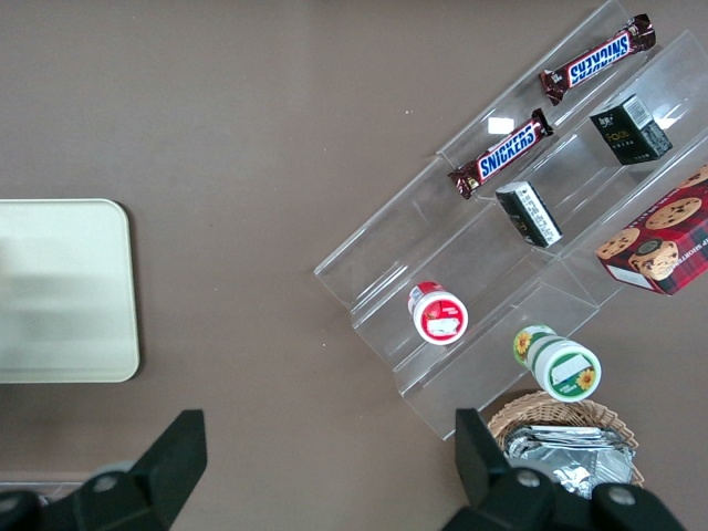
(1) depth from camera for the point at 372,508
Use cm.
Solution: Estimated at 65.4 cm.
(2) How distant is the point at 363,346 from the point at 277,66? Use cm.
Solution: 39.0 cm
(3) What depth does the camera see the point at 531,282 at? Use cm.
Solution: The point at 531,282 sits about 50.9 cm away.
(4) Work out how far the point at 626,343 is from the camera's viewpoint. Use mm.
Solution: I'd estimate 611 mm.
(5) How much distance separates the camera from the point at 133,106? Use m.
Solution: Roughly 0.574 m.
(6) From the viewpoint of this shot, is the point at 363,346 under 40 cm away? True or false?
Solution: False.
